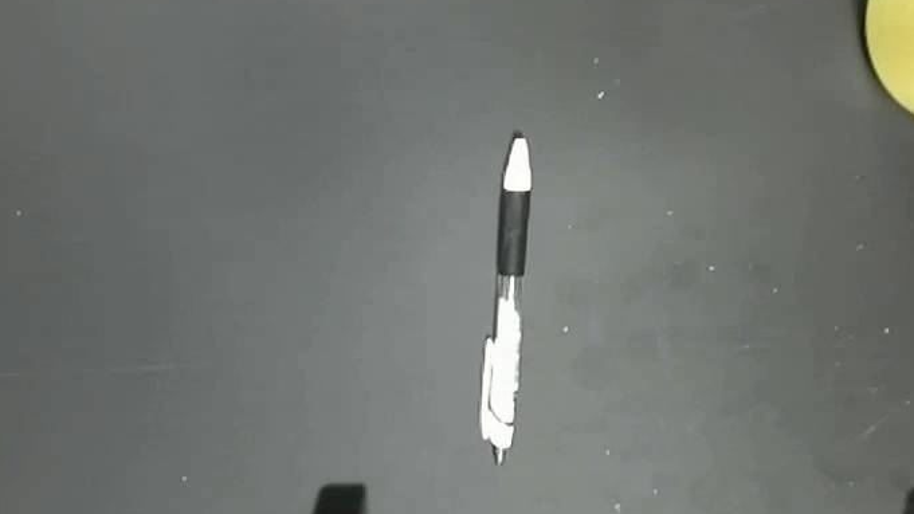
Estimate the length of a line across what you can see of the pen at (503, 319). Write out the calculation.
Physical size ~ 14.1 cm
Edges: (495, 458), (515, 132)
Apparent size = sqrt((515 - 495)**2 + (458 - 132)**2) = 327 px
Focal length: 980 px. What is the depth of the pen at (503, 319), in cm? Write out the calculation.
Depth = focal length * physical size / apparent size = 980 * 14.1 / 327 = 42.3 cm
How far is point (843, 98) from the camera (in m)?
0.388
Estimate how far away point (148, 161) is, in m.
0.393
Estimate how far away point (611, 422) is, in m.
0.436
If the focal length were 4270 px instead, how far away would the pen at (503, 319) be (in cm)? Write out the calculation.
Depth = focal length * physical size / apparent size = 4270 * 14.1 / 327 = 184.1 cm
